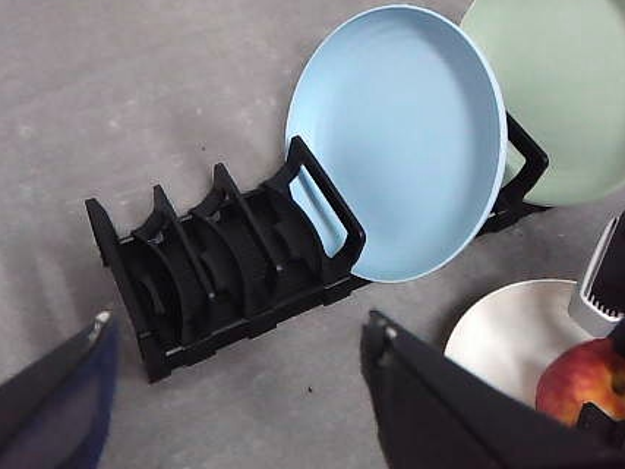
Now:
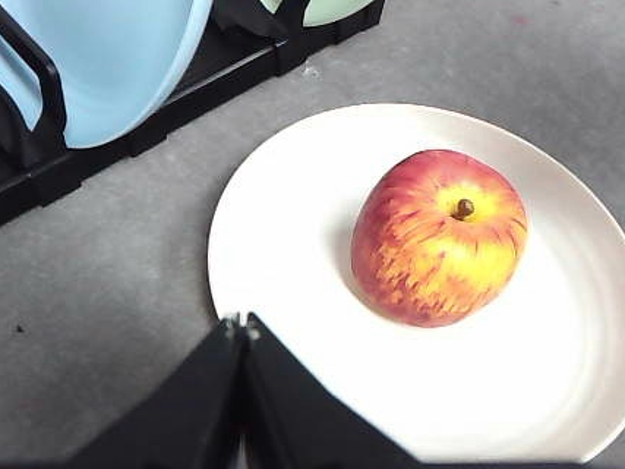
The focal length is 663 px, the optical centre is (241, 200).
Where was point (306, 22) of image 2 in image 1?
[526, 200]
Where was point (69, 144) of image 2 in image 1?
[353, 272]
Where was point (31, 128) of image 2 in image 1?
[330, 256]
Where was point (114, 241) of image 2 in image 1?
hidden
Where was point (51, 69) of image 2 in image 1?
[361, 233]
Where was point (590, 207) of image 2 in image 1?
out of view
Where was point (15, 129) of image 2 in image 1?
[318, 253]
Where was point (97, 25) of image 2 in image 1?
[384, 195]
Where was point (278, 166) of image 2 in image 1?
[491, 313]
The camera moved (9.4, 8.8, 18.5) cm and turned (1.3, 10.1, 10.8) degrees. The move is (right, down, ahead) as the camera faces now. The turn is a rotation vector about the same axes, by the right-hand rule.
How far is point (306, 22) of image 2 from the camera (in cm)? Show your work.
Match in image 1: (526, 200)
Lens distortion: small
With the camera's turn undone = (526, 200) rotated by (-1.3, -10.1, -10.8) degrees = (393, 175)
Shift in y = 175 - 22 = 153 px
Pixels from centre = 175 - 200 = -25 px
Depth = (focal length * move down - pixels from centre * move ahead) / shift = (663 * 8.8 - (-25) * 18.5) / 153 = (5834.4 - (-462.5)) / 153 = 6296.9 / 153 = 41.2 cm
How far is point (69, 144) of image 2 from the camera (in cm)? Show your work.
Match in image 1: (353, 272)
Lens distortion: small
With the camera's turn undone = (353, 272) rotated by (-1.3, -10.1, -10.8) degrees = (249, 275)
Shift in x = 249 - 69 = 180 px
Pixels from centre = 249 - 241 = 8 px
Depth = (focal length * move right - pixels from centre * move ahead) / shift = (663 * 9.4 - 8 * 18.5) / 180 = (6232.2 - 148) / 180 = 6084.2 / 180 = 33.8 cm
